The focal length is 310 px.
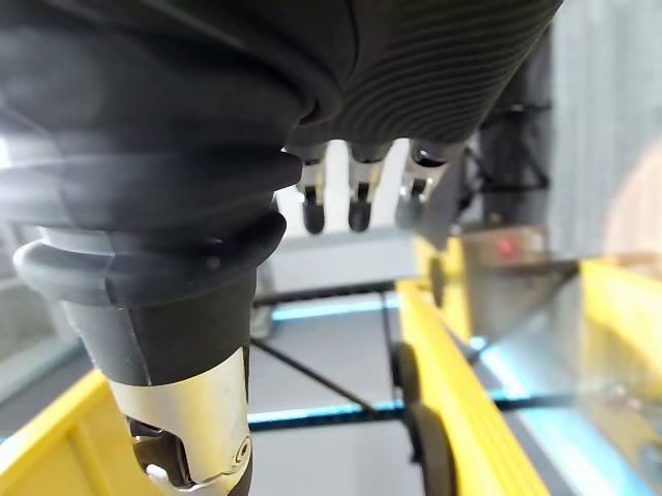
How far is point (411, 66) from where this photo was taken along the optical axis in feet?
0.24

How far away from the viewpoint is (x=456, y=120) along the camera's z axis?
94 mm

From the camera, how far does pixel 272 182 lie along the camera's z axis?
2.41 inches

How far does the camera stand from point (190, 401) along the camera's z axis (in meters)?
0.07

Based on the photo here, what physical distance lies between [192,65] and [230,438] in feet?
0.28

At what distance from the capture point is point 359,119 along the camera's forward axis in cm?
9.5

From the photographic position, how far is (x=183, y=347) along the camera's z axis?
0.211 feet

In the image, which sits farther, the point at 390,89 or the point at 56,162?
the point at 390,89

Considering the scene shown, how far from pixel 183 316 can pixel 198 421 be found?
0.03 m

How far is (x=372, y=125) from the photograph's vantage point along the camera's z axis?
9.8cm

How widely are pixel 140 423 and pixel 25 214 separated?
0.05 m

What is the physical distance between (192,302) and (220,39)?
0.04 m

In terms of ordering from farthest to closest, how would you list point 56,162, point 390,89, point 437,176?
point 437,176 > point 390,89 > point 56,162

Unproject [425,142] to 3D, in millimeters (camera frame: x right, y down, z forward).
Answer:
(36, -41, 109)

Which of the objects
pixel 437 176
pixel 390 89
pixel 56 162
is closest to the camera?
pixel 56 162

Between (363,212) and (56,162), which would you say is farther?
(363,212)

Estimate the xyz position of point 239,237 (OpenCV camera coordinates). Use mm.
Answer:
(-16, -5, 61)

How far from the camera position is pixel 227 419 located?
0.08 meters

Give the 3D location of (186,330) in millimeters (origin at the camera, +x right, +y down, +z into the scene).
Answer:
(-27, 14, 63)

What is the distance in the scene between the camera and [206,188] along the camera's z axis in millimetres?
50

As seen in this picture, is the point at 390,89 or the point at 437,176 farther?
the point at 437,176

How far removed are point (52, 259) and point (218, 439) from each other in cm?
5.6

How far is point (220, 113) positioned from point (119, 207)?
0.82 inches
